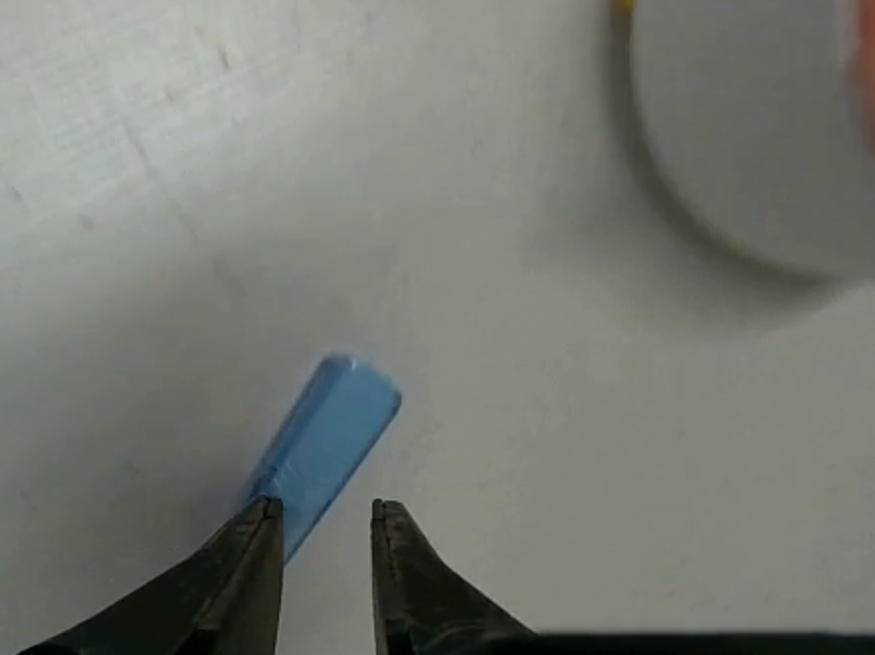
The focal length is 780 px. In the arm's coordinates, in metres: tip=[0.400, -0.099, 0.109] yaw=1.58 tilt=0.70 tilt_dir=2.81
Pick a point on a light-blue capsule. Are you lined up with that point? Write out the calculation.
Light-blue capsule: at (329, 444)
Going straight down, the gripper lands at: (252, 414)
Offset right in the picture ≈ 0.022 m
Offset up in the picture ≈ -0.007 m
Picture right, in the arm's axes = (cos(yaw), sin(yaw)) = (cos(1.58), sin(1.58)) = (-0.009, 1.000)
Picture up, in the arm's axes = (-sin(yaw), cos(yaw)) = (-1.000, -0.009)
Move = offset right × picture right + offset up × picture up = 0.022 × (-0.009, 1.000) + (-0.007) × (-1.000, -0.009) = (0.007, 0.022) m
Target = tip + move = (0.400, -0.099) + (0.007, 0.022) = (0.407, -0.077) m
Length of the move = √(0.007² + 0.022²) = 0.023 m
Lined up (within 0.02 m)? 0.023 ≥ 0.02, so no
